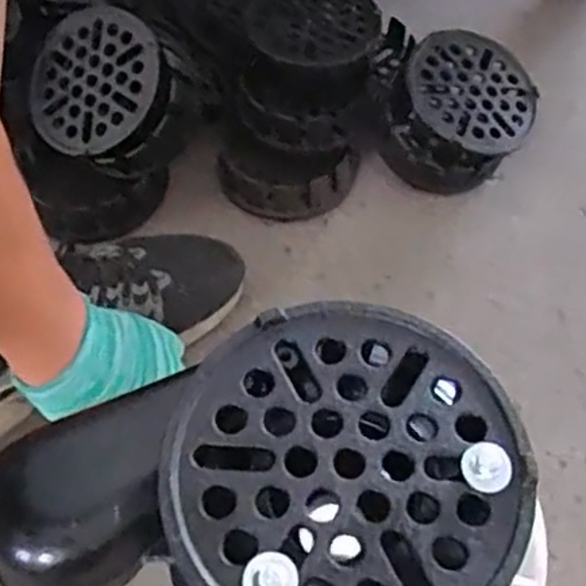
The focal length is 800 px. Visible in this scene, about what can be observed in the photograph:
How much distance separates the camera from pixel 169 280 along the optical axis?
0.649 meters

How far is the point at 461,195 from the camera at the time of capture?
0.748 m

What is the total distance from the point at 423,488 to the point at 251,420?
0.225ft

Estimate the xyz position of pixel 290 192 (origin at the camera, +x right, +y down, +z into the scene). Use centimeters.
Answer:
(-0.1, -9.3, 73.9)

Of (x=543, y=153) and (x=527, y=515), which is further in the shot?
(x=543, y=153)

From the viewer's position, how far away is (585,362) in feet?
2.144

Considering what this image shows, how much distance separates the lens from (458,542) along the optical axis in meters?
0.284

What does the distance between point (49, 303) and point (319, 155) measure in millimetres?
345

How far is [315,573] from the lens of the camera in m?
0.278

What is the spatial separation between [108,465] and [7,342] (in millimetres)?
177

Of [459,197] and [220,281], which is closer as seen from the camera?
[220,281]

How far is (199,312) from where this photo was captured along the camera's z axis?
648mm

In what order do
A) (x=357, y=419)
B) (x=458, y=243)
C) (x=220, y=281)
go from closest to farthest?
(x=357, y=419) → (x=220, y=281) → (x=458, y=243)

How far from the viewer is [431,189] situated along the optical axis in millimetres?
755

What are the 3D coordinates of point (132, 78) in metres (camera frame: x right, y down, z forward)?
(-0.139, -0.187, 0.705)

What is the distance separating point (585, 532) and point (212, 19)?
552mm

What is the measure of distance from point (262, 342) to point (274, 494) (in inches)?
2.41

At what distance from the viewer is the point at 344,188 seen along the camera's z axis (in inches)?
29.48

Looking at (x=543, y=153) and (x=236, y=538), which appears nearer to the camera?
(x=236, y=538)

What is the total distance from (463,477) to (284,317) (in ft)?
0.307

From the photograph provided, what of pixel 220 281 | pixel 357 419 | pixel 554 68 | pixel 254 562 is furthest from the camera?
pixel 554 68

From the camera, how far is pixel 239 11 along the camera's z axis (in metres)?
0.763

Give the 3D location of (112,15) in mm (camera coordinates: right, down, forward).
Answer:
(-159, -246, 714)
